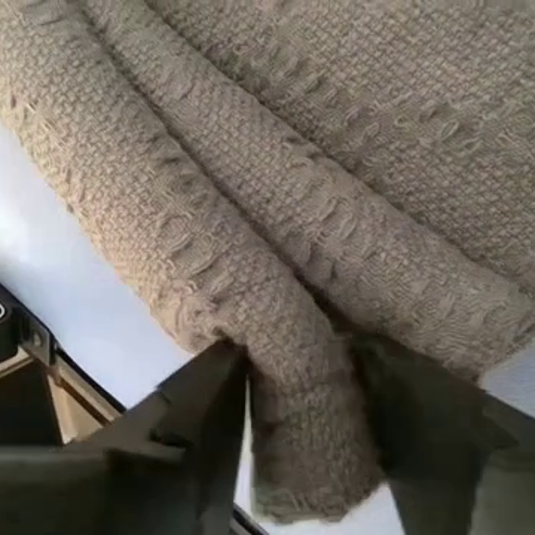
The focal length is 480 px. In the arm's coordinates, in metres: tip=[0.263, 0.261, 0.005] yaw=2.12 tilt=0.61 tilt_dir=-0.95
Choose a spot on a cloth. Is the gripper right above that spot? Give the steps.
Cloth: pixel (430, 168)
Spot straight below the gripper: (305, 351)
Error right in the image ≈ 0.019 m
Error up in the image ≈ 0.042 m
Image right, in the arm's axes = (cos(yaw), sin(yaw)) = (cos(2.12), sin(2.12)) = (-0.522, 0.853)
Image up, in the arm's axes = (-sin(yaw), cos(yaw)) = (-0.853, -0.522)
Move = error right × image right + error up × image up = 0.019 × (-0.522, 0.853) + 0.042 × (-0.853, -0.522) = (-0.046, -0.006) m
Target = tip + move = (0.263, 0.261) + (-0.046, -0.006) = (0.217, 0.255) m
Distance to move = √((-0.046)² + (-0.006)²) = 0.046 m
Lined up (within 0.02 m)? 0.046 ≥ 0.02, so no
